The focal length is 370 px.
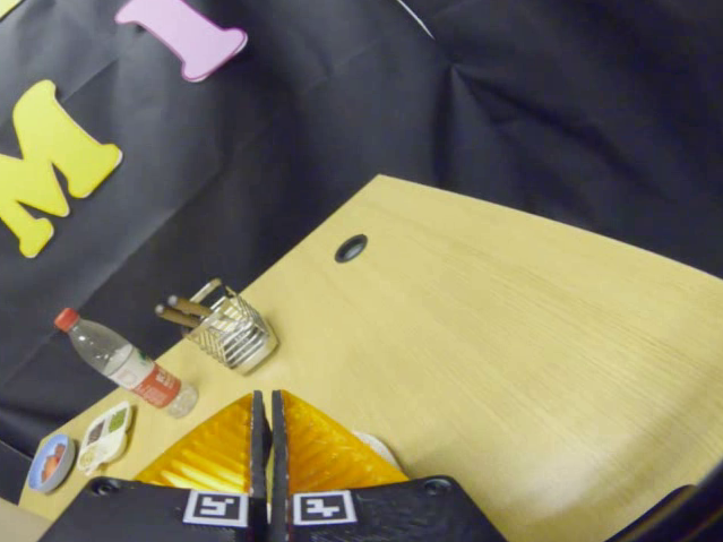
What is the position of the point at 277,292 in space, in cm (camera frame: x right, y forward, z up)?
(-12.8, 55.6, -3.9)

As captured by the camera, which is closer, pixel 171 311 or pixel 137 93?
pixel 171 311

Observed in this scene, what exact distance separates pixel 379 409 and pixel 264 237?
573 mm

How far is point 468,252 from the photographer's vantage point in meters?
0.380

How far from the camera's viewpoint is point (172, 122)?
1.982 feet

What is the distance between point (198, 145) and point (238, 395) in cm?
55.6

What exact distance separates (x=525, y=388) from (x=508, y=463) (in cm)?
6.5

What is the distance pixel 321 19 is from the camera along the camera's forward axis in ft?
1.974

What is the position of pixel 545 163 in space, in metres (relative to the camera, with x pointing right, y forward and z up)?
(0.448, 0.741, 0.264)

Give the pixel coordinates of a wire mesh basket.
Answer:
[232, 330]

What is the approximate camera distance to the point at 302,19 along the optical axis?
23.36 inches

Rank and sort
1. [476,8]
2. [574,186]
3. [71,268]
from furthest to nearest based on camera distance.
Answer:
[574,186]
[71,268]
[476,8]

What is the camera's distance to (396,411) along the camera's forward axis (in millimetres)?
287

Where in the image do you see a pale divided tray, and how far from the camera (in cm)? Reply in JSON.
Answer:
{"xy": [105, 438], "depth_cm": 45.1}

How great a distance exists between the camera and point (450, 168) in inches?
32.70

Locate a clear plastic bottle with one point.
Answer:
[126, 363]

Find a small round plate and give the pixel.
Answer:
(51,463)

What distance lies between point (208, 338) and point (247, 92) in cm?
57.1

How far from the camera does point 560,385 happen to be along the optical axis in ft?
0.719

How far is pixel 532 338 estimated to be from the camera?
10.38 inches

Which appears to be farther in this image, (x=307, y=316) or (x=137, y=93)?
(x=137, y=93)
